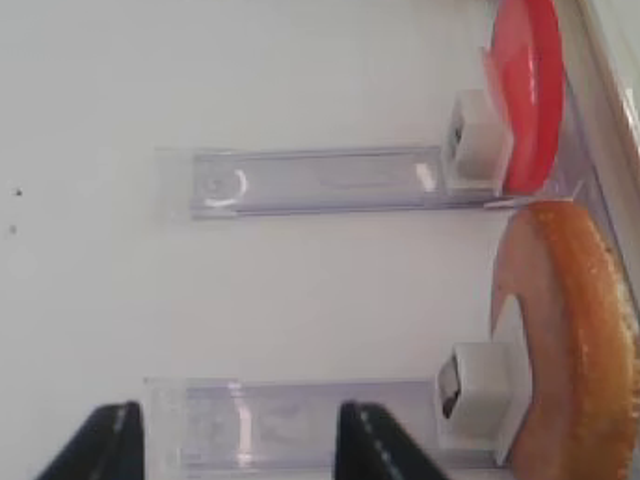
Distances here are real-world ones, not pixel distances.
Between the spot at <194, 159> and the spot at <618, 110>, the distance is 18.8 cm.
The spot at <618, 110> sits 41.6 cm from the camera.
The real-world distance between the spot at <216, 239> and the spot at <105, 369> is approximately 7.3 cm.
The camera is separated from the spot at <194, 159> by 40.7 cm.
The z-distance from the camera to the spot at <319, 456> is 32.9 cm.
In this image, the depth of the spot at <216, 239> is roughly 38.2 cm.
